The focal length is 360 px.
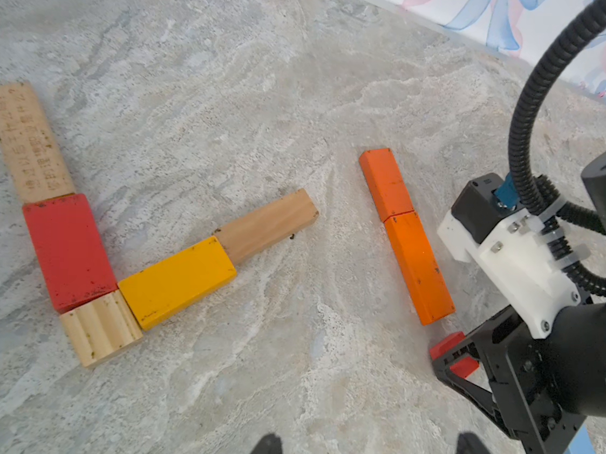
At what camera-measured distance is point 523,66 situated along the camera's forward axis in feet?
1.561

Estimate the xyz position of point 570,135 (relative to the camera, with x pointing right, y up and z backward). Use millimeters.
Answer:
(369, 120, -444)

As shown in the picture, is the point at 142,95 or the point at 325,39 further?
the point at 325,39

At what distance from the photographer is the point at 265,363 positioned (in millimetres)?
248

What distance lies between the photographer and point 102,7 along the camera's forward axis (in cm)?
31.7

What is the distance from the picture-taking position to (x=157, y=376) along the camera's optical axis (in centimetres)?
23.3

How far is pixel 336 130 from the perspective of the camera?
0.336m

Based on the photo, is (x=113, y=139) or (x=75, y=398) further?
(x=113, y=139)

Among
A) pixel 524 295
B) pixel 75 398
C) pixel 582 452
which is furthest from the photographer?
pixel 582 452

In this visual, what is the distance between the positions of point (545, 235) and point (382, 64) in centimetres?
26.6

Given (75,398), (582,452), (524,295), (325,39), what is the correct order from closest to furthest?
(524,295) < (75,398) < (582,452) < (325,39)

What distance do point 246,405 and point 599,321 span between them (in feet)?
0.685

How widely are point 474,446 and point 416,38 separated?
0.436 m

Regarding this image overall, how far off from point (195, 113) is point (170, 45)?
6.1cm

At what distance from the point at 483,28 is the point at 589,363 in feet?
1.507

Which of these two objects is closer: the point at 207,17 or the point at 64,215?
the point at 64,215

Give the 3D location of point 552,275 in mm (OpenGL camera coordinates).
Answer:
(145, -26, -186)

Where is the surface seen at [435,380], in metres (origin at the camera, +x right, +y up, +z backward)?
(0.107, -0.115, -0.271)

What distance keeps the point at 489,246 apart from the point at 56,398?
0.250m

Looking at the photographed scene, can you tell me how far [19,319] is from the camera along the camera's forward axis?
22.9cm

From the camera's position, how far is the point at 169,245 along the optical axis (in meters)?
0.262

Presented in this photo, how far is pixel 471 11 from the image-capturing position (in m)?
0.450

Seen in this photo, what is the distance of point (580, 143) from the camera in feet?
1.461
